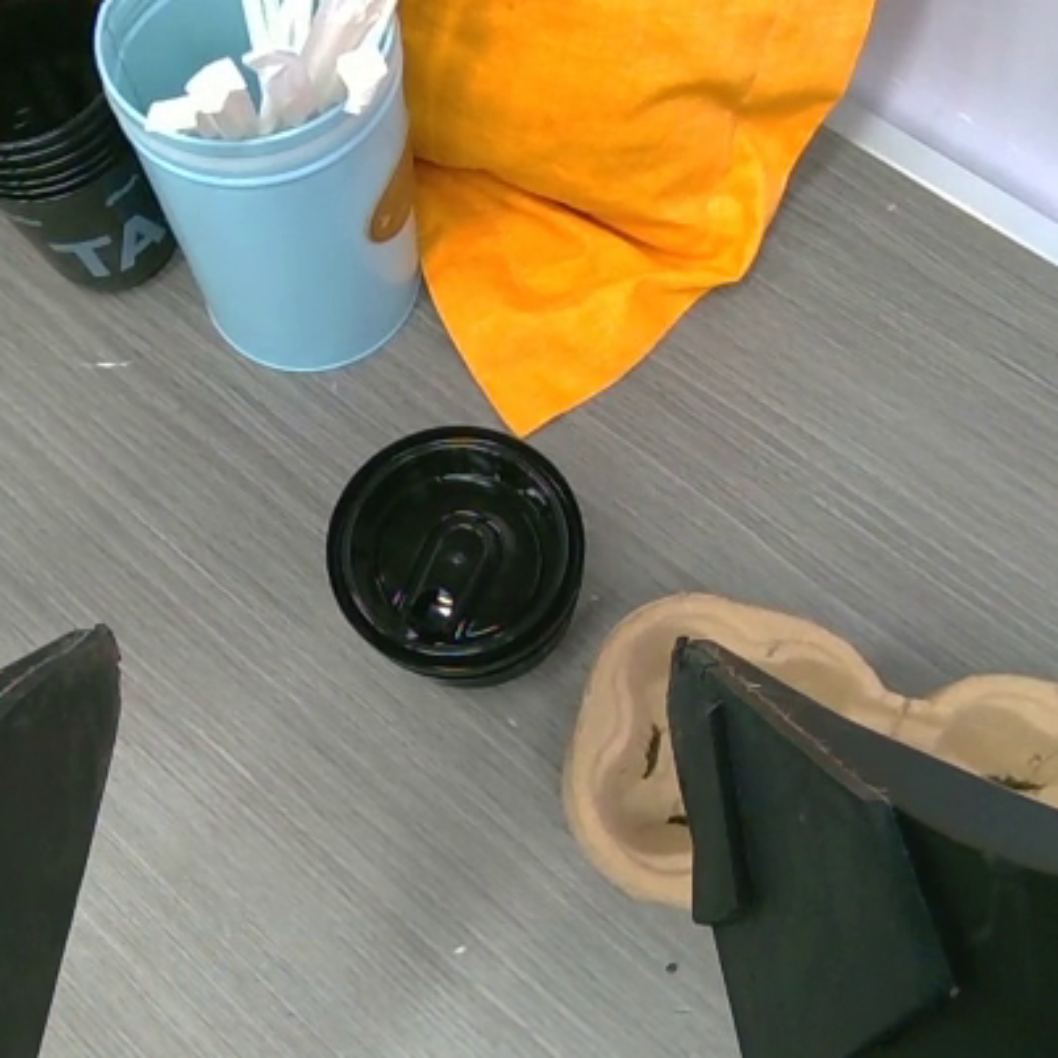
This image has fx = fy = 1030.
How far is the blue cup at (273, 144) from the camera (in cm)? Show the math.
Real size ≈ 10.0 cm
Endpoints: (158, 199), (401, 84)
Size in the image = sqrt((401 - 158)^2 + (199 - 84)^2) = 269 px
Depth = focal length * real size / size in the image = 1030 * 10.0 / 269 = 38.3 cm
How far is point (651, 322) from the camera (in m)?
0.473
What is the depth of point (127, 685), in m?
0.442
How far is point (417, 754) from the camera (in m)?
0.424
